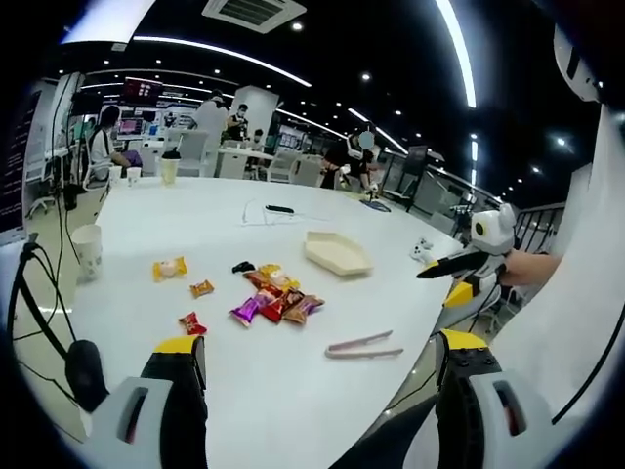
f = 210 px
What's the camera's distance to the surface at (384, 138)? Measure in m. About 5.045 meters.
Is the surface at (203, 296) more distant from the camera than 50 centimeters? No
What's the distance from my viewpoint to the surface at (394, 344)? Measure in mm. Close to 338 millimeters.
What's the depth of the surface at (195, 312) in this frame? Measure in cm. 27.1 centimeters or so.
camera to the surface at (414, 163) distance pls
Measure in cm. Maybe 213.1 centimeters.
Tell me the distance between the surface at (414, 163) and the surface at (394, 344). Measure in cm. They're about 233.2 centimeters apart.
